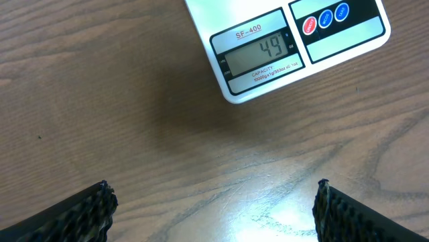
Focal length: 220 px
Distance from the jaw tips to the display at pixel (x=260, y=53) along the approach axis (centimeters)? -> Approximately 12.0 cm.
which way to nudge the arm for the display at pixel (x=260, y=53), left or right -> My answer: right.
